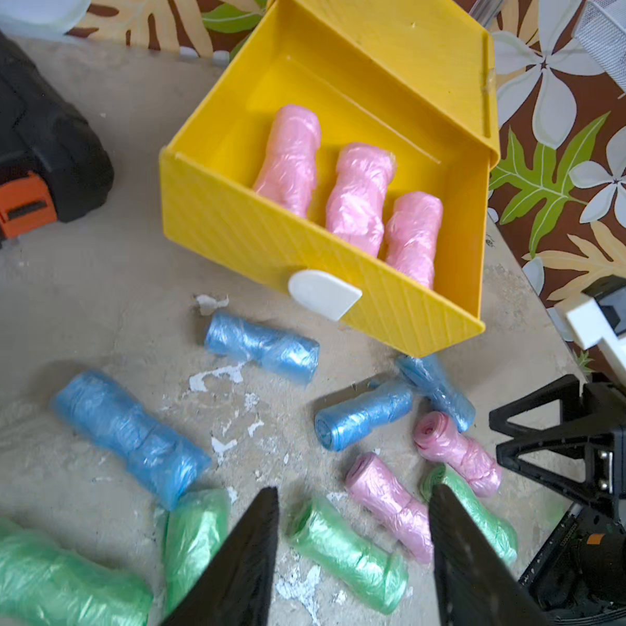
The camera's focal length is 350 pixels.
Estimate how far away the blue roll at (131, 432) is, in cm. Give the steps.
Actual span ≈ 10.5 cm
Edges: (71, 380), (190, 484)
Span in pixels = √((190 - 71)² + (484 - 380)²) = 158 px
Distance from the camera = focal length × actual span / span in pixels = 350 × 10.5 / 158 = 23.3 cm
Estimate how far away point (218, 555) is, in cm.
7.0
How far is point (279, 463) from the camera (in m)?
0.32
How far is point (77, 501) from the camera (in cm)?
24.4
